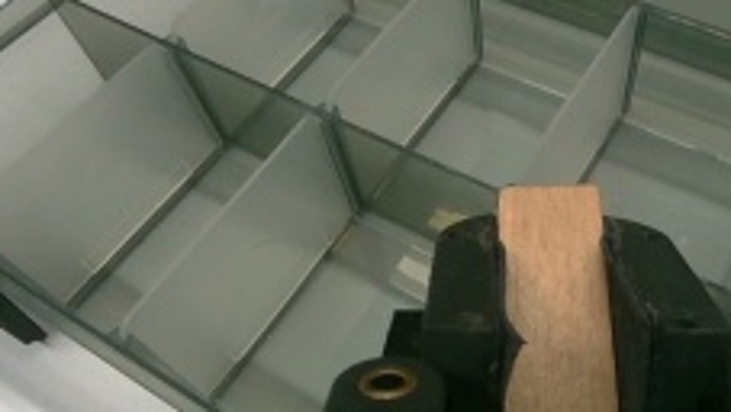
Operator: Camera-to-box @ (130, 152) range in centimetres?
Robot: 18.7 cm from the camera.
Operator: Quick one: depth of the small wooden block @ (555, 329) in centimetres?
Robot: Depth: 8.3 cm.
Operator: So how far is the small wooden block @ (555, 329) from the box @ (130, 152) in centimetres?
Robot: Just about 13.5 cm.
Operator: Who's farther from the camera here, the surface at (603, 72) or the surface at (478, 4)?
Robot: It's the surface at (478, 4).
